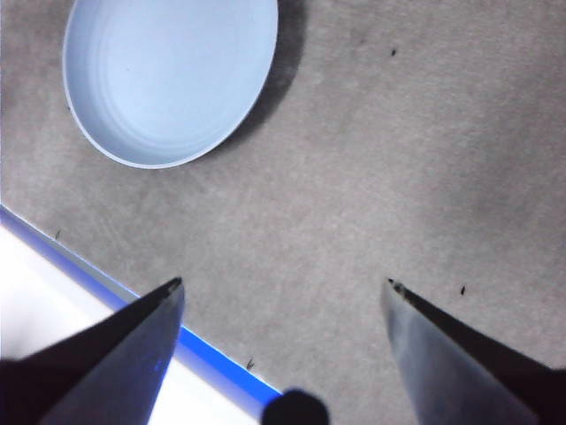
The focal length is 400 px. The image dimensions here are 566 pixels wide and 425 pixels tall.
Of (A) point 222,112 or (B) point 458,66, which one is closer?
(B) point 458,66

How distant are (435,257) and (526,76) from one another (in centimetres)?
12.5

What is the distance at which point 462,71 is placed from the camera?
0.26 m

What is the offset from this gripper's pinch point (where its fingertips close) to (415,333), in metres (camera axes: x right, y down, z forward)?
(0.033, 0.004, -0.014)

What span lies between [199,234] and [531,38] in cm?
26.7

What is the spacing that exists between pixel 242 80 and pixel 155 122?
0.283ft

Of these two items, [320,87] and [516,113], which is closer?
[516,113]

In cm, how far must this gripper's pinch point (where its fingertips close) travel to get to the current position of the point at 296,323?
17.9

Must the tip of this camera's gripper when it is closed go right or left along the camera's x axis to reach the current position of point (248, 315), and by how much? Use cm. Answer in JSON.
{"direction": "left", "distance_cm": 3.3}

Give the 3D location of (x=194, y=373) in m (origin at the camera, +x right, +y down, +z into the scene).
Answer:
(-0.077, 0.130, 0.322)

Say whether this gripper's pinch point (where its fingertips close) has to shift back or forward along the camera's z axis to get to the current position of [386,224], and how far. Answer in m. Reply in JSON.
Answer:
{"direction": "forward", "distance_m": 0.151}

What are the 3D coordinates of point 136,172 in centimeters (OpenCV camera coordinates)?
(-13.3, -3.4, 34.6)

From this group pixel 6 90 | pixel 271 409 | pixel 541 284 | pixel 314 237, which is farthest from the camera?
pixel 6 90

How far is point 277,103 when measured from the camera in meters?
0.30

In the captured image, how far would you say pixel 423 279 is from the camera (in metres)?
0.27

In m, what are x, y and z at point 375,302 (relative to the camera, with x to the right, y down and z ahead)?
(0.059, 0.063, 0.275)

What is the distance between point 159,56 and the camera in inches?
13.28

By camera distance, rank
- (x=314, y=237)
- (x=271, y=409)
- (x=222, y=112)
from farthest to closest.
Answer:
(x=222, y=112), (x=314, y=237), (x=271, y=409)

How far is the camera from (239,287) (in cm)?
31.0

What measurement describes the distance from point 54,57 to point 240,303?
0.971 feet

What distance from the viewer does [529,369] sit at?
79mm

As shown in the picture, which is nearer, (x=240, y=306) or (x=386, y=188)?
(x=386, y=188)

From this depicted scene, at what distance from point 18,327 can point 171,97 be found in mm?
273

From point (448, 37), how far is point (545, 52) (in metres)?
0.06

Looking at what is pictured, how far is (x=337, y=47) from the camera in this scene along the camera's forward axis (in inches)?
11.35

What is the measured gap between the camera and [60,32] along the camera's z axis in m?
0.38

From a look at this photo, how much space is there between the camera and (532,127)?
24.5 centimetres
